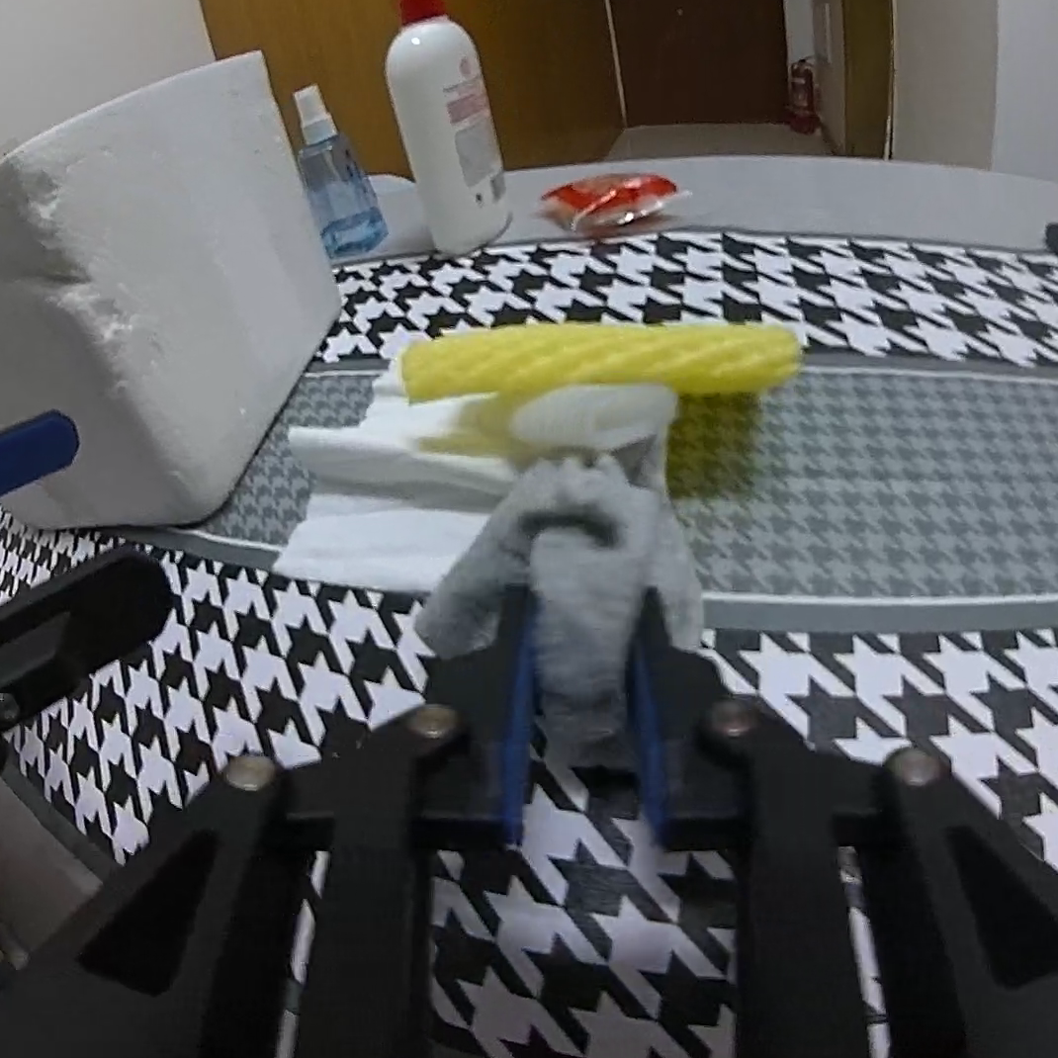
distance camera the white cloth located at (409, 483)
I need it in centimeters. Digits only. 20.1
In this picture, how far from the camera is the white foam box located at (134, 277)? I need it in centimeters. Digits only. 16.3
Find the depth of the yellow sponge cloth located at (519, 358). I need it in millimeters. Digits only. 165
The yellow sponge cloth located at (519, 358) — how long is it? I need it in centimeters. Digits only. 11.5
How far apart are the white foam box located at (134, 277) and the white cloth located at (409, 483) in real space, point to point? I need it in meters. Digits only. 0.126
